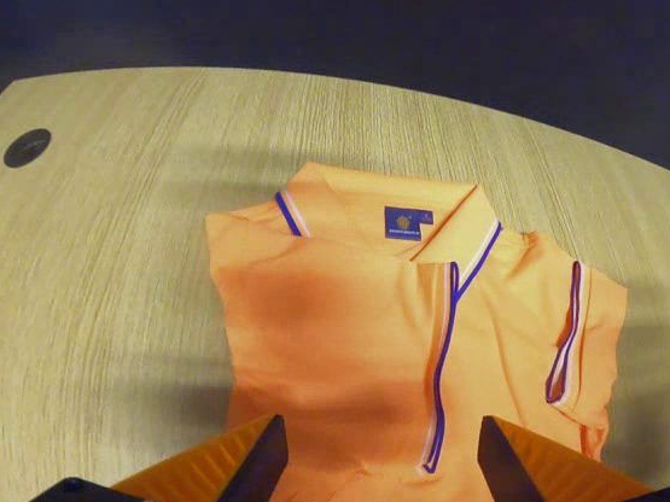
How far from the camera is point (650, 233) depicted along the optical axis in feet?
1.158

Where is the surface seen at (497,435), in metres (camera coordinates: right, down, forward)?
(0.061, 0.081, 0.123)

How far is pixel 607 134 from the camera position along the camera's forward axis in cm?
40.2

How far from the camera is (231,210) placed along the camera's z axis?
0.957ft

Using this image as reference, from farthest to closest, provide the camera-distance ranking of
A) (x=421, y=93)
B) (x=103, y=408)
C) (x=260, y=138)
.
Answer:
1. (x=421, y=93)
2. (x=260, y=138)
3. (x=103, y=408)

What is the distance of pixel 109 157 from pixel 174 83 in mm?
129

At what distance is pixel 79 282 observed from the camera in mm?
241

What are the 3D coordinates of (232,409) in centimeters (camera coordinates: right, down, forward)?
(-6.6, 10.8, 21.2)

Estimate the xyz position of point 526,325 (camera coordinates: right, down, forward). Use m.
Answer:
(0.144, 0.064, 0.262)

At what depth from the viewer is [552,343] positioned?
0.841 ft

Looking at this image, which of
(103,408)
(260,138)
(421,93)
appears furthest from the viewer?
(421,93)

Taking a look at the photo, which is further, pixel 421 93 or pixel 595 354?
pixel 421 93

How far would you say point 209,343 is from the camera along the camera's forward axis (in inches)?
9.24

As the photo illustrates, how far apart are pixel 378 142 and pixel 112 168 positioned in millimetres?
248

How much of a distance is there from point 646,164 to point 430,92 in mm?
369

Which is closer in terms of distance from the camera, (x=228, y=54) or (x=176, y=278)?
(x=176, y=278)

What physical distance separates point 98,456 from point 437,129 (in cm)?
43.7

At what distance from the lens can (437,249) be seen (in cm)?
28.1

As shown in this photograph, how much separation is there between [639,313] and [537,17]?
336 millimetres

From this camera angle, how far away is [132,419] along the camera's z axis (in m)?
0.199

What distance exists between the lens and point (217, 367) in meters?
0.227

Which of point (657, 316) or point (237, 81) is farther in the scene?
point (237, 81)
